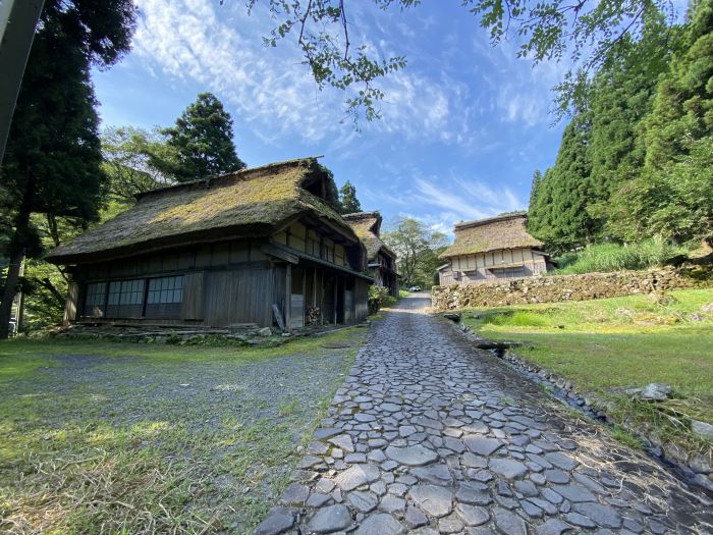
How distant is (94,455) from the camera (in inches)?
90.8

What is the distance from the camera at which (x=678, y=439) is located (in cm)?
252

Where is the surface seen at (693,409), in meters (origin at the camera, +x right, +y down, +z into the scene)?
(3.31, 1.39, 2.83)

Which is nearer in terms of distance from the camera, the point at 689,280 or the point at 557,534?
the point at 557,534

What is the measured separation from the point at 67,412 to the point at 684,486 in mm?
5793

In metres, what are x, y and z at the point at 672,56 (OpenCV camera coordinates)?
(5.22, -3.48, 4.75)

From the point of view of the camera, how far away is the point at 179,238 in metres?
9.21

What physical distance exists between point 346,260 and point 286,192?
19.2ft

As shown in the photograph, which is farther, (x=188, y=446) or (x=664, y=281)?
(x=664, y=281)

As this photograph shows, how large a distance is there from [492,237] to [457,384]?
22.7 m

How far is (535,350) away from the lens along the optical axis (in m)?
5.99

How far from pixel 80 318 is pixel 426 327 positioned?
13.8 metres

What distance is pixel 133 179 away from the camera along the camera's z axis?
19.2 m

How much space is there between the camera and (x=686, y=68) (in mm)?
14133

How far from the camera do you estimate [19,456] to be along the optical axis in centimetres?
229

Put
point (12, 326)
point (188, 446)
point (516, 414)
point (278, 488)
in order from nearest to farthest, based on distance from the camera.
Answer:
point (278, 488) → point (188, 446) → point (516, 414) → point (12, 326)

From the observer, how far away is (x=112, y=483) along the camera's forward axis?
192 centimetres

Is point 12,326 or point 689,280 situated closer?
point 689,280

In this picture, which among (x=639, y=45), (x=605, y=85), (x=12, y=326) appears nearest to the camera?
(x=639, y=45)

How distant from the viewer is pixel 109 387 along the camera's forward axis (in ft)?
13.8

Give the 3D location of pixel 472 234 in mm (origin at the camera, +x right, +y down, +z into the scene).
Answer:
(10347, -2917, 25766)

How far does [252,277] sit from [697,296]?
14903 mm

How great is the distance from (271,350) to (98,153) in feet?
37.5
